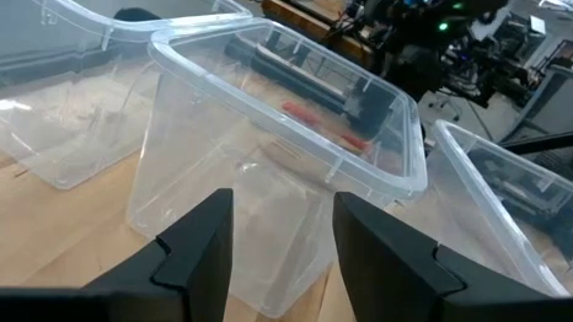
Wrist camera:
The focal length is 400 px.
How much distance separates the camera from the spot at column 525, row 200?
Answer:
Maybe 42.6 centimetres.
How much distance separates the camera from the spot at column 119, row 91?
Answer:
Maybe 27.0 centimetres.
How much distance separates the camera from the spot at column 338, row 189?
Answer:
Maybe 21.5 centimetres.
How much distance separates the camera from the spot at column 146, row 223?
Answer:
Maybe 29.7 centimetres.
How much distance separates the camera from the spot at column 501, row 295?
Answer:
Maybe 6.1 centimetres.
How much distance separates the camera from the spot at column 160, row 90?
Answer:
Maybe 22.6 centimetres.
